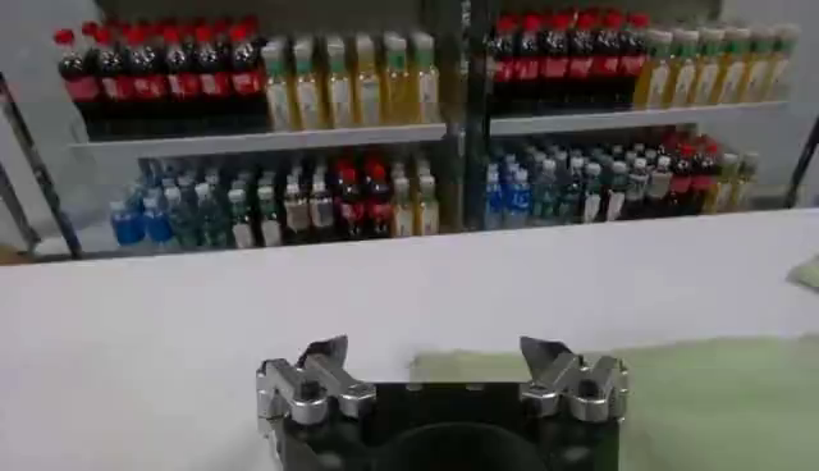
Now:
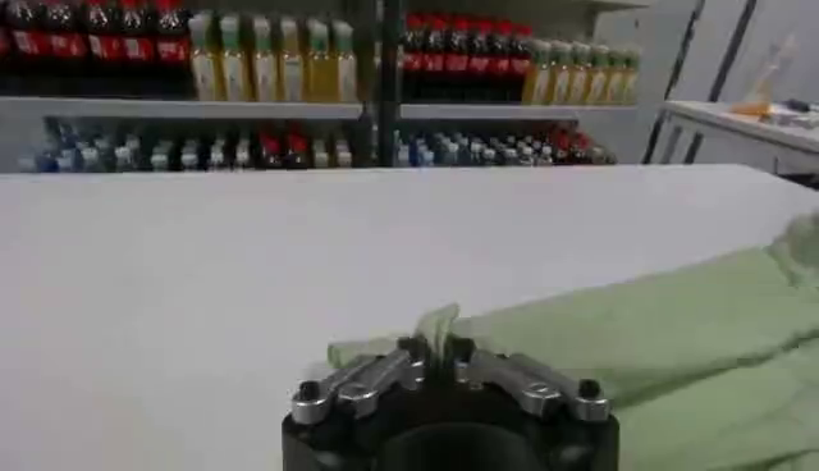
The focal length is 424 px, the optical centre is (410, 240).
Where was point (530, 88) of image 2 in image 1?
[644, 89]
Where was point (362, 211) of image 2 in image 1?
[470, 314]
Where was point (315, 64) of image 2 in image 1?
[393, 83]
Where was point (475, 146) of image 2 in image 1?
[575, 161]
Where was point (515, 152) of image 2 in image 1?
[624, 166]
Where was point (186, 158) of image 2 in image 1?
[262, 191]
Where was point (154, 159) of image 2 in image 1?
[231, 194]
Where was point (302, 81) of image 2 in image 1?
[380, 103]
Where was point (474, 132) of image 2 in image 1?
[573, 143]
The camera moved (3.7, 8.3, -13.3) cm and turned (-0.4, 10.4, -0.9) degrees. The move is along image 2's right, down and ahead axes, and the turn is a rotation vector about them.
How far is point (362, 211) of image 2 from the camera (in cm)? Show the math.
Match in image 1: (470, 314)
Lens distortion: small
Without the rotation = (470, 314) rotated by (0.4, -10.4, 0.9) degrees = (391, 311)
Shift in y = 311 - 211 = 100 px
Pixels from centre = 311 - 240 = 71 px
Depth = (focal length × move down - pixels from centre × move ahead) / shift = (424 × 8.3 - 71 × (-13.3)) / 100 = (3519.2 - (-944.3)) / 100 = 4463.5 / 100 = 44.6 cm
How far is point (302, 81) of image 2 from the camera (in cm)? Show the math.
Match in image 1: (380, 103)
Lens distortion: small
Without the rotation = (380, 103) rotated by (0.4, -10.4, 0.9) degrees = (303, 95)
Shift in y = 95 - 81 = 14 px
Pixels from centre = 95 - 240 = -145 px
Depth = (focal length × move down - pixels from centre × move ahead) / shift = (424 × 8.3 - (-145) × (-13.3)) / 14 = (3519.2 - 1928.5) / 14 = 1590.7 / 14 = 113.6 cm
